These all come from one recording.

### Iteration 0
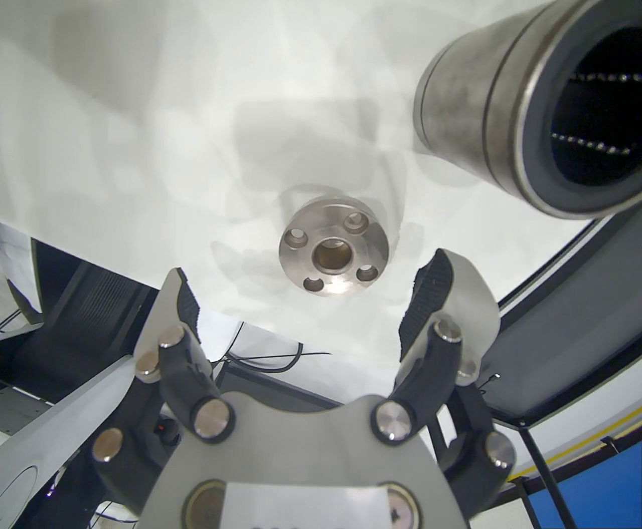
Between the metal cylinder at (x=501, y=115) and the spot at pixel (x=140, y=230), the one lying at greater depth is the spot at pixel (x=140, y=230).
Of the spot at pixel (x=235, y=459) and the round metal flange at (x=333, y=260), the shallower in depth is the spot at pixel (x=235, y=459).

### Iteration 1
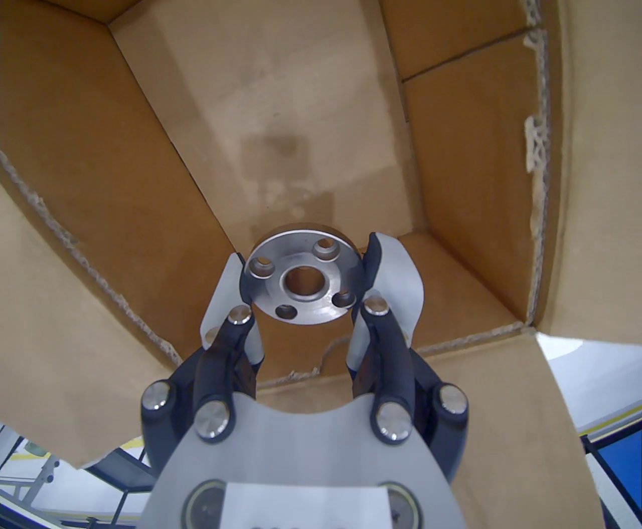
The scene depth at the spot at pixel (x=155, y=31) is one hundred eighty-seven millimetres.
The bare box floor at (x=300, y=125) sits two hundred twenty-three millimetres from the camera.

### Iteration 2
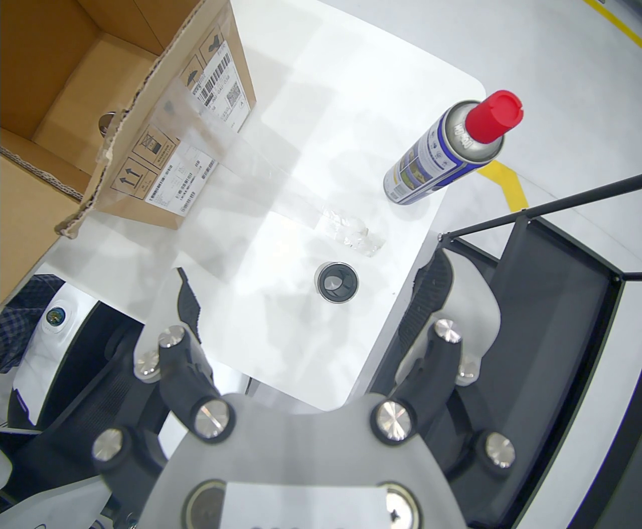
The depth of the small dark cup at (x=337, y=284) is three hundred nineteen millimetres.
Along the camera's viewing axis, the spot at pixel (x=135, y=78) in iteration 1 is two hundred five millimetres out.
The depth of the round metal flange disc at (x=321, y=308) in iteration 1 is one hundred fifteen millimetres.

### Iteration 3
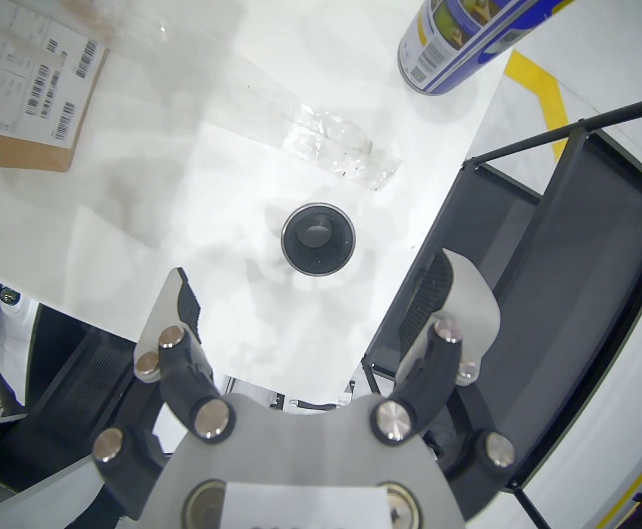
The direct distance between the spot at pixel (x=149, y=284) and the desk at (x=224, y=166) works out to one hundred forty-two millimetres.

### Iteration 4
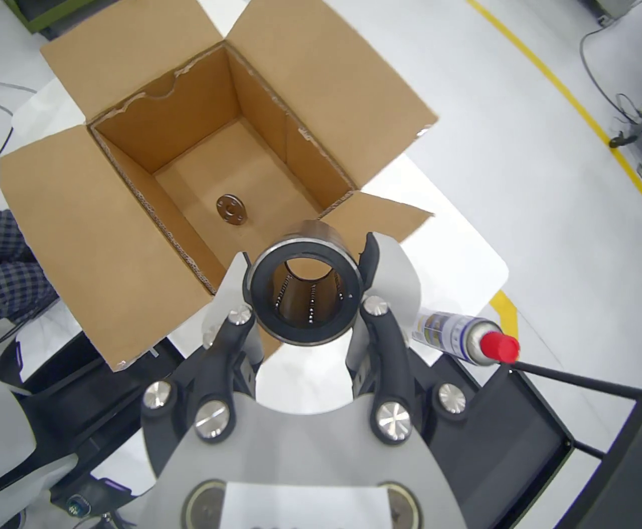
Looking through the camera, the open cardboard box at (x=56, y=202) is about two hundred sixty-five millimetres away.
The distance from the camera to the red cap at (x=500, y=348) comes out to two hundred seventy-one millimetres.
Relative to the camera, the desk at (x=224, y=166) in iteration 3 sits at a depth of two hundred seventeen millimetres.

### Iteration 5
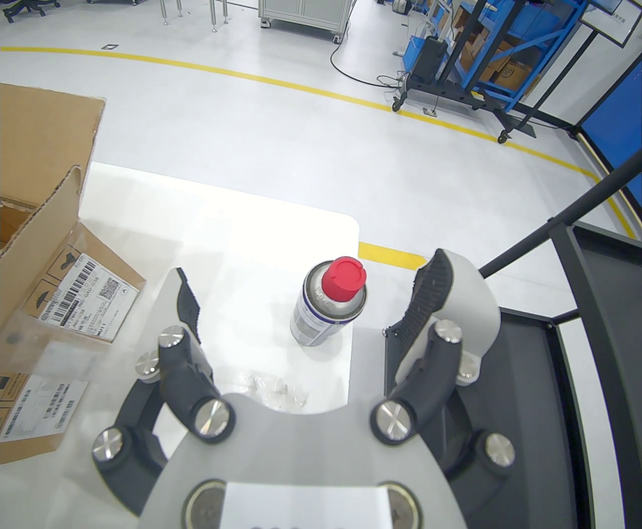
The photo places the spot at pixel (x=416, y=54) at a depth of two thousand one hundred fourteen millimetres.
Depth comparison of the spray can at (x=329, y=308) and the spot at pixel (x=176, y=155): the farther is the spot at pixel (x=176, y=155).
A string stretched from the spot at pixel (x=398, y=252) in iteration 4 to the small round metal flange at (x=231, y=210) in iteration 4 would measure three hundred eighty-nine millimetres.
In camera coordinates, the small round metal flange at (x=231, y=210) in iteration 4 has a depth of four hundred thirty-six millimetres.
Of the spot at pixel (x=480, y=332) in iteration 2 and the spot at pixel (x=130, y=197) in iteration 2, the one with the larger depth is the spot at pixel (x=130, y=197) in iteration 2.
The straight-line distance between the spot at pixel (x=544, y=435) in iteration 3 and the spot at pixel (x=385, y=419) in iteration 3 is eight hundred forty-three millimetres.
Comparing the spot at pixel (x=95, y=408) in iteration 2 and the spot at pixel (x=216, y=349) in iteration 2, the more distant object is the spot at pixel (x=95, y=408) in iteration 2.
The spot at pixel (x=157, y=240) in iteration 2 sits three hundred sixty-one millimetres from the camera.
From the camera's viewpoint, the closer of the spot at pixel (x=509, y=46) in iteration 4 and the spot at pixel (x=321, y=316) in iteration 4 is the spot at pixel (x=321, y=316) in iteration 4.
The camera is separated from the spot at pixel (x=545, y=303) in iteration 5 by one thousand one hundred sixty-five millimetres.
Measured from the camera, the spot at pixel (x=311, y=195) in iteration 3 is two hundred twenty-two millimetres away.
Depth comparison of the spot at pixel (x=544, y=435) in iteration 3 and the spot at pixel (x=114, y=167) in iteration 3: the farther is the spot at pixel (x=544, y=435) in iteration 3.
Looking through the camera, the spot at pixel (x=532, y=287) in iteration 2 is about five hundred eighty millimetres away.
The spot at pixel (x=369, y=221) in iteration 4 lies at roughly two hundred fifty-five millimetres from the camera.
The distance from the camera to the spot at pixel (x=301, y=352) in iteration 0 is one thousand eighty-six millimetres.
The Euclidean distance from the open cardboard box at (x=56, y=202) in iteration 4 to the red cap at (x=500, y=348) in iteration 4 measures five hundred fifty-four millimetres.
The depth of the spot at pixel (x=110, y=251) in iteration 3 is two hundred thirty-five millimetres.
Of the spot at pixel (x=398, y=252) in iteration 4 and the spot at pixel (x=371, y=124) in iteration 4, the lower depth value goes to the spot at pixel (x=398, y=252) in iteration 4.
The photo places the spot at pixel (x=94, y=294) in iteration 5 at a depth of two hundred sixty-six millimetres.
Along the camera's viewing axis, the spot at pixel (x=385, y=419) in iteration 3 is fifty-six millimetres out.
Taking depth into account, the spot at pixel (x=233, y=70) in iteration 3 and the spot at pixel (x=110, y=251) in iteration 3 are two hundred nine millimetres apart.
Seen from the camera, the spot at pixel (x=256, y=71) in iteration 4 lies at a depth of three hundred twenty-six millimetres.
